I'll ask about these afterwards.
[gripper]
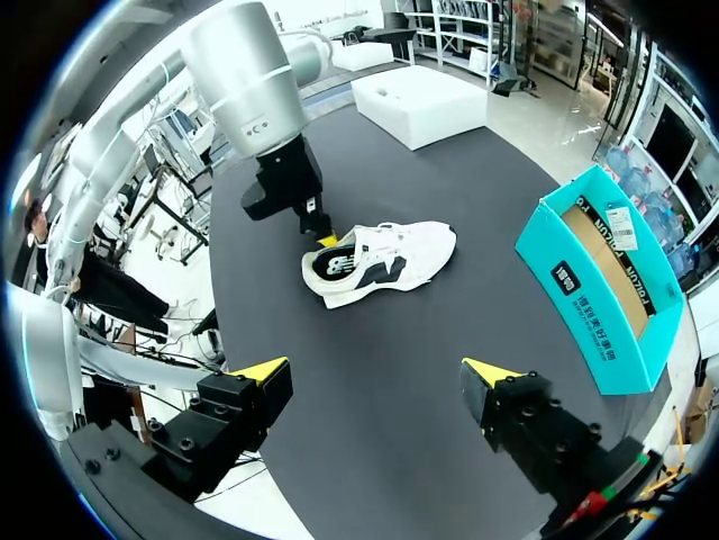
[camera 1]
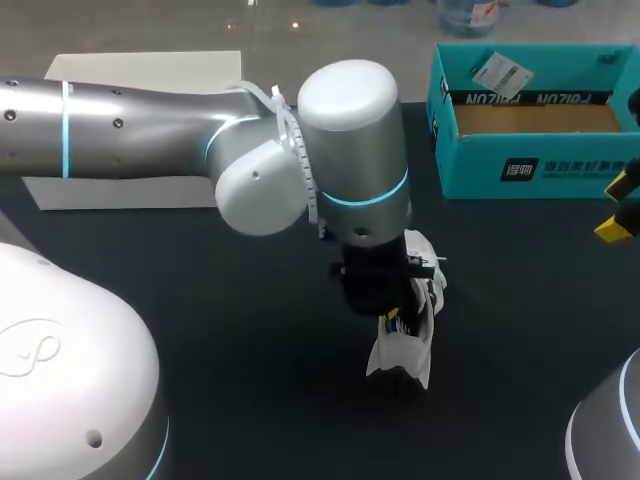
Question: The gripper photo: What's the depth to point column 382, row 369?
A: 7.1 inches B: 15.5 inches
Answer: B

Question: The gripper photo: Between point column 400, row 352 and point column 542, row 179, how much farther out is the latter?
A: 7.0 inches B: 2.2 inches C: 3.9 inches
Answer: C

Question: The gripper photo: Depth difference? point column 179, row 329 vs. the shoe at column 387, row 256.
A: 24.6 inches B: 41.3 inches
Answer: B

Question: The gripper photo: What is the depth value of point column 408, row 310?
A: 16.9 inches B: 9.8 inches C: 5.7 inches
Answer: A

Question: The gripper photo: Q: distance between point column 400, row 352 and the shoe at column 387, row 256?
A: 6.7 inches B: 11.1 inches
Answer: A

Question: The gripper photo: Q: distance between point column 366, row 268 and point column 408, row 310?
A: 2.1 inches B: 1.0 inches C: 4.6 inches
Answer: C

